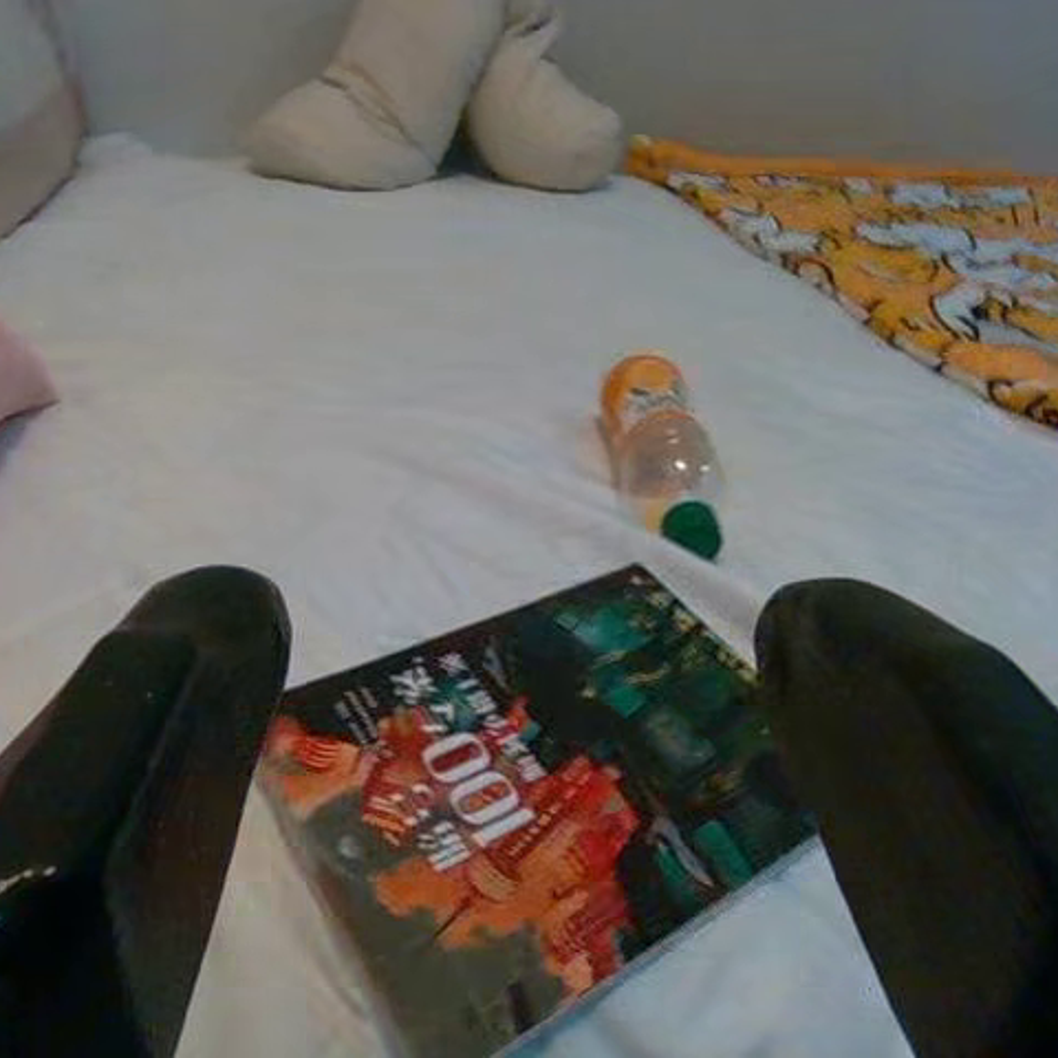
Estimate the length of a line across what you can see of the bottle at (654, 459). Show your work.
True span ≈ 6.0 cm
Edge pixels: (614, 469), (710, 446)
Apparent span = √((710 - 614)² + (469 - 446)²) = 99 px
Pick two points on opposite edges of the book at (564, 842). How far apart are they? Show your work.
True span ≈ 15.0 cm
Edge pixels: (457, 631), (627, 965)
Apparent span = √((627 - 457)² + (965 - 631)²) = 375 px
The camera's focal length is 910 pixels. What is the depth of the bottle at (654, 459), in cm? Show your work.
Distance = focal length · true span / apparent span = 910 · 6.0 / 99 = 55.2 cm
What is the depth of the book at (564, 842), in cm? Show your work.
Distance = focal length · true span / apparent span = 910 · 15.0 / 375 = 36.4 cm
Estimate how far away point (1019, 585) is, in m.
0.491
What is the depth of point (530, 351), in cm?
72.3
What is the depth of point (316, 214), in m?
0.995
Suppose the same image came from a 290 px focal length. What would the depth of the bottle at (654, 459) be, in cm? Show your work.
Distance = focal length · true span / apparent span = 290 · 6.0 / 99 = 17.6 cm
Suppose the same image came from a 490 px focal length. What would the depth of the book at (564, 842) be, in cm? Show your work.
Distance = focal length · true span / apparent span = 490 · 15.0 / 375 = 19.6 cm
